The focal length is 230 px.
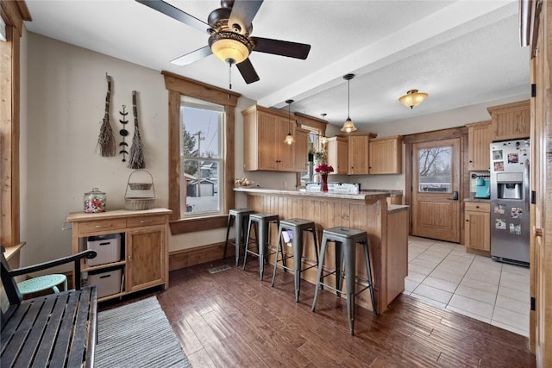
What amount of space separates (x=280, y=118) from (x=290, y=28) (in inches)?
75.2

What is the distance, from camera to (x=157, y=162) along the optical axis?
3.10 m

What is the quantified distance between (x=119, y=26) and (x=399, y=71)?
11.0 feet

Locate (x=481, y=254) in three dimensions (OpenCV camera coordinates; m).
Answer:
(3.54, 1.22, 3.90)

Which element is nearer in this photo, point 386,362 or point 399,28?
point 386,362

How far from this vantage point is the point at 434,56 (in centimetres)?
274

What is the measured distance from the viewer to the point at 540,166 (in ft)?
3.57

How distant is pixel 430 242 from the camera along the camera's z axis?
4.75 metres

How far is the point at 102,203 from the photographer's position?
2.48 metres

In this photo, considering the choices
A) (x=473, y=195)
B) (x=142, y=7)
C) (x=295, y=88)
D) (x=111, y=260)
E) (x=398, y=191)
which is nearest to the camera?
(x=142, y=7)

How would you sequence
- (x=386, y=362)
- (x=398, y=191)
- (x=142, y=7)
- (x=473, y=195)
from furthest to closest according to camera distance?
1. (x=398, y=191)
2. (x=473, y=195)
3. (x=142, y=7)
4. (x=386, y=362)

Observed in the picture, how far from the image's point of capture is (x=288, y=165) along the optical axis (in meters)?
4.33

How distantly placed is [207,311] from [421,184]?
520 cm

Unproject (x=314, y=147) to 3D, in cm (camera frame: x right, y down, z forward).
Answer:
(91, -86, 538)

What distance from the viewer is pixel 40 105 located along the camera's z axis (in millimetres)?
2350

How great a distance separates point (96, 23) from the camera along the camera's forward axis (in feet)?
7.15

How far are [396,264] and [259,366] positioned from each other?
170cm

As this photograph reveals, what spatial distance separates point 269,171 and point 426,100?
10.6 feet

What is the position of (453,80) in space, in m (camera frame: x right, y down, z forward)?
(2.63, -1.53, 3.36)

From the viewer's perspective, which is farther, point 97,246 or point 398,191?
point 398,191

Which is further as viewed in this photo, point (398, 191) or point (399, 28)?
point (398, 191)

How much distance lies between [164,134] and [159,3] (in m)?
1.95

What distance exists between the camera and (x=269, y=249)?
3445 millimetres
